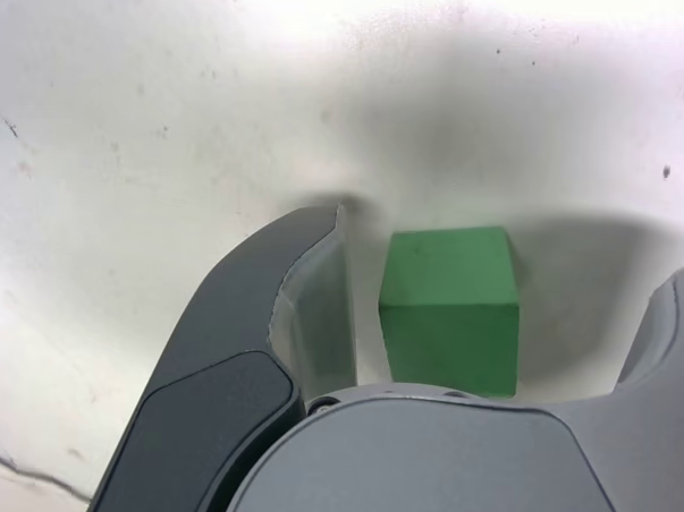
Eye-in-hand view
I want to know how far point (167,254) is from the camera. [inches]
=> About 7.5 in
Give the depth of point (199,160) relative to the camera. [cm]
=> About 16.1 cm
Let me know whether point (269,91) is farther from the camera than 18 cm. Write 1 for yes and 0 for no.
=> 0
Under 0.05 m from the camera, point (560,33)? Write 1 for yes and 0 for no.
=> 0
